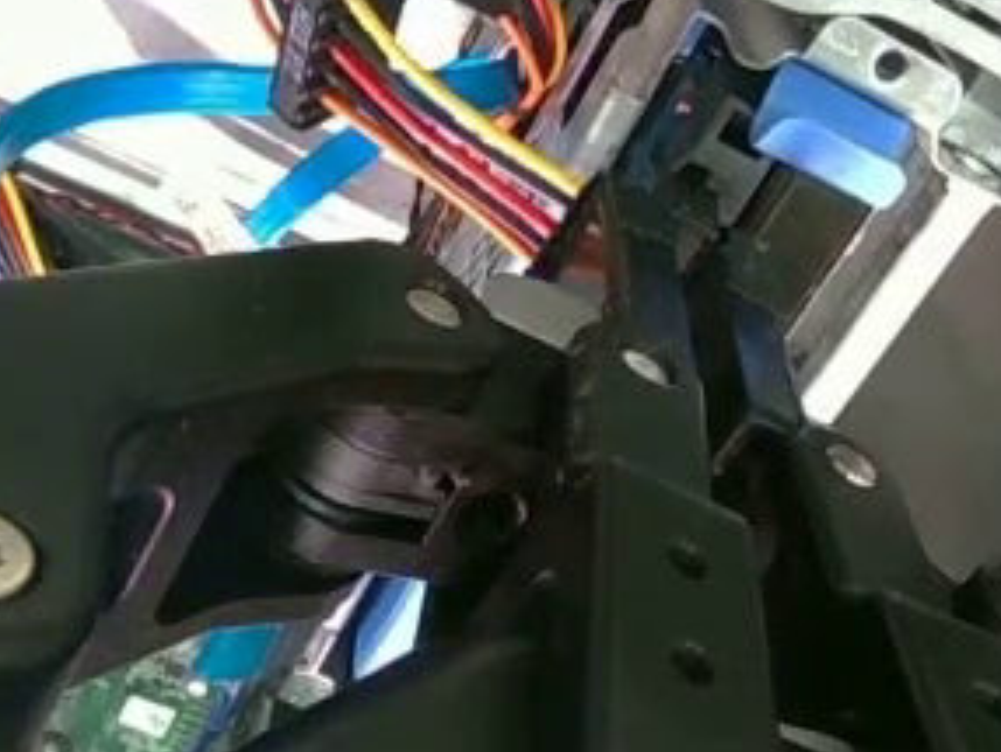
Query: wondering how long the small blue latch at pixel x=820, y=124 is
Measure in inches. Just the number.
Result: 0.7
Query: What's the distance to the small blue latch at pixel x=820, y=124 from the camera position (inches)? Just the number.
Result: 5.7
